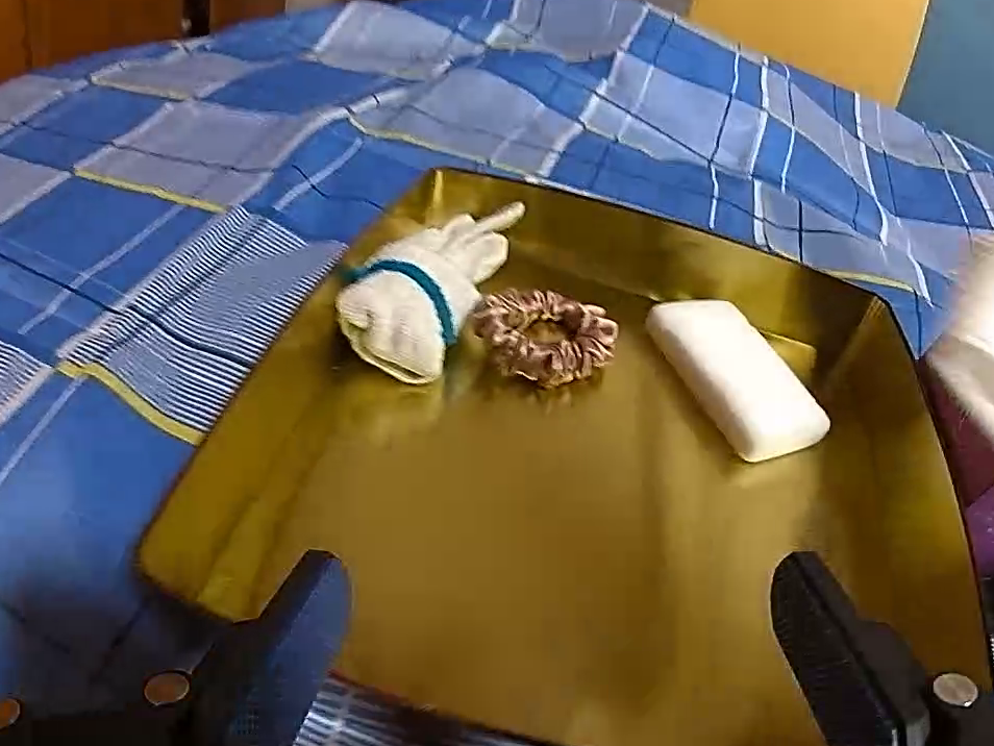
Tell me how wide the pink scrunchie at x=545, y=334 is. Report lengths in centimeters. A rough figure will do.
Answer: 7 cm
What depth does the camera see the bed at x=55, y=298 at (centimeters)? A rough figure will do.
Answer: 27 cm
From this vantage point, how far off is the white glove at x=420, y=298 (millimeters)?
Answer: 270 mm
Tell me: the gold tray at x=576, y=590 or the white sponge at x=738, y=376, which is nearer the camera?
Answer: The gold tray
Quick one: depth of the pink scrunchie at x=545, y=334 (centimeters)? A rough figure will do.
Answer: 31 cm
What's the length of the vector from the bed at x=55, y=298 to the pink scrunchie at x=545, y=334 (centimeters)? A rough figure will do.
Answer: 27 cm
